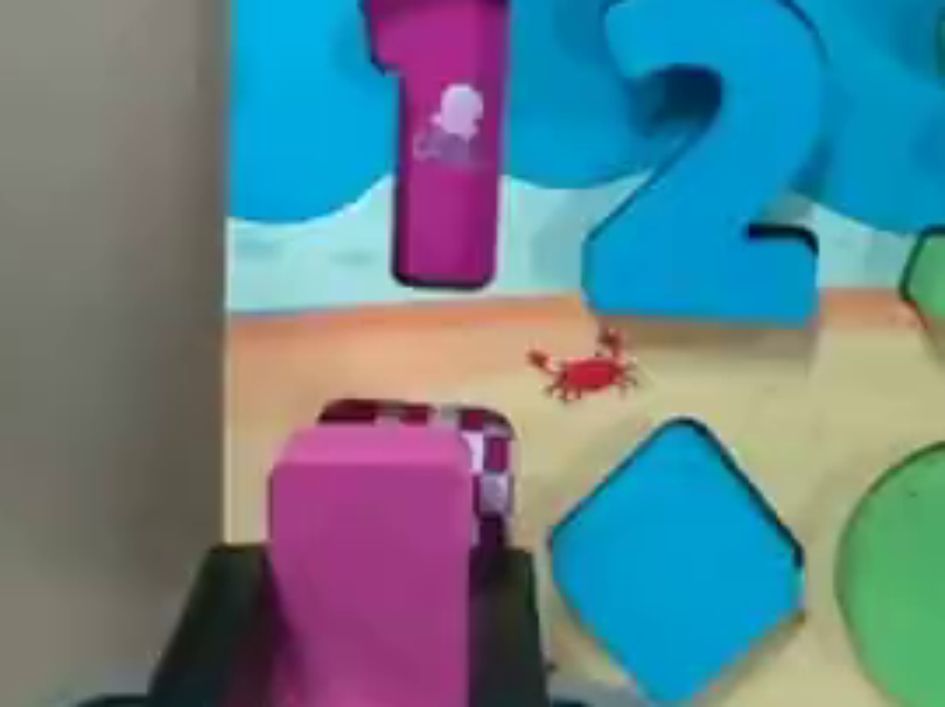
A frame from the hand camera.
Someone told to hand over the right one of the pink block seen at (376, 554) and the blue diamond, as seen in this photo, gives the pink block seen at (376, 554). Was that wrong?
=> yes
Which direction, left or right as seen in the image, should the blue diamond be nudged to get it farther from the pink block seen at (376, 554)?
=> right
